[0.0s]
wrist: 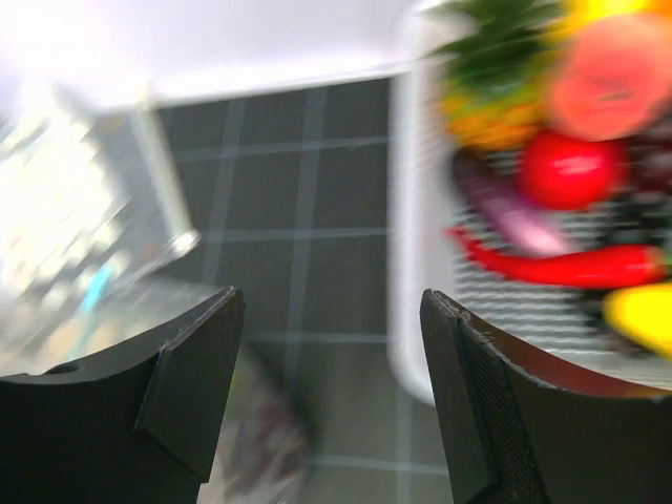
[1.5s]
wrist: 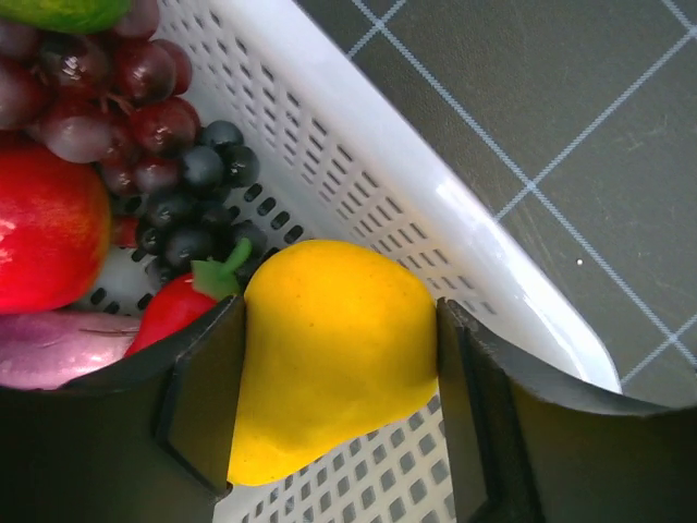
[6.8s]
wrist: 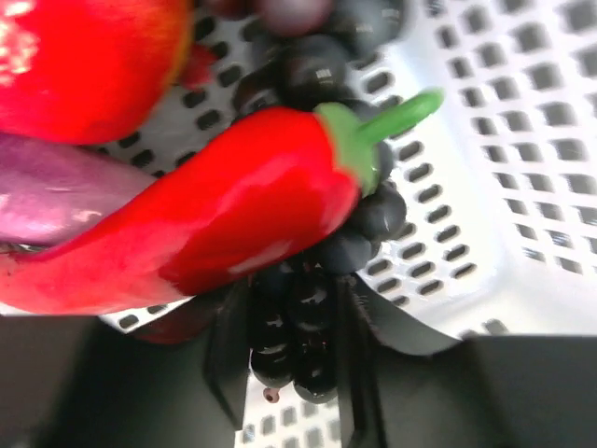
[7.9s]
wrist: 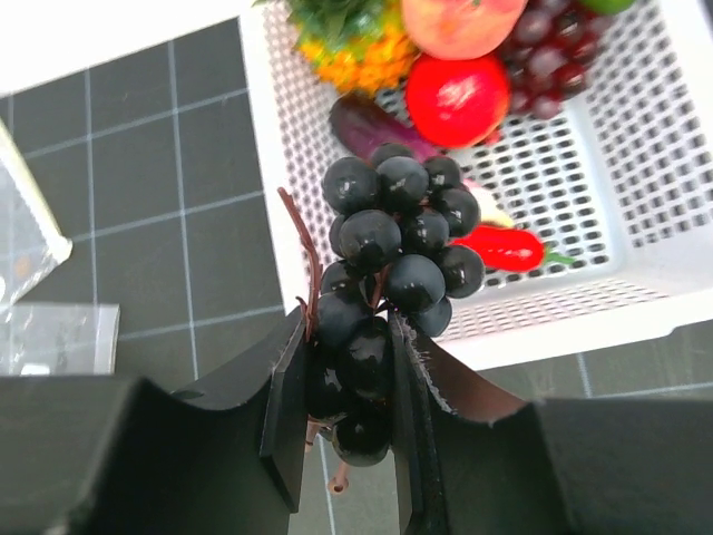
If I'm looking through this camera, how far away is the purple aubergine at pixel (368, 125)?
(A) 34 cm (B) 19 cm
A

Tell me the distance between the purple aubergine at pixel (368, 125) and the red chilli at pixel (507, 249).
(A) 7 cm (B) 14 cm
B

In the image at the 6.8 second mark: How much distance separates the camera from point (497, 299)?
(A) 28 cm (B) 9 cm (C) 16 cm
C

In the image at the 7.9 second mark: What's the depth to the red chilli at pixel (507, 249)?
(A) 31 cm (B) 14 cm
A

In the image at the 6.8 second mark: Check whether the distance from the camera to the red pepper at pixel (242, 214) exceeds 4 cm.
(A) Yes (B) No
A

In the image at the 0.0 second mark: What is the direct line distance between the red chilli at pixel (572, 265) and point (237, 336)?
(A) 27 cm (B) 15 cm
A

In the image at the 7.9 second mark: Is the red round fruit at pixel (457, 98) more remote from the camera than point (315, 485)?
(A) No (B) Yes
A

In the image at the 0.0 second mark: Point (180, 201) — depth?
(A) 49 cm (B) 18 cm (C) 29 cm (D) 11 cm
A

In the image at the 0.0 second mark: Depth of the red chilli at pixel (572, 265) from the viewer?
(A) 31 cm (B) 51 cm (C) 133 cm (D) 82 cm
A

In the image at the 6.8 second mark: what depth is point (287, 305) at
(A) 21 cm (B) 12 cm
B

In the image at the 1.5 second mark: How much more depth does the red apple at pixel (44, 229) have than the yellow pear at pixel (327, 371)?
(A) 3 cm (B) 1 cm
A

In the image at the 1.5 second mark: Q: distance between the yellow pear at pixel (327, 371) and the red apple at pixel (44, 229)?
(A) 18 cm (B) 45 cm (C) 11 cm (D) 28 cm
C

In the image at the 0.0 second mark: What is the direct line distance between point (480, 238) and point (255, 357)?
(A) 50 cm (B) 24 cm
B

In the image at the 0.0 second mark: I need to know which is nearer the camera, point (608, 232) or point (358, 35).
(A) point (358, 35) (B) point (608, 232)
B

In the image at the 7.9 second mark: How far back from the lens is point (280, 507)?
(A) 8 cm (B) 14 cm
A

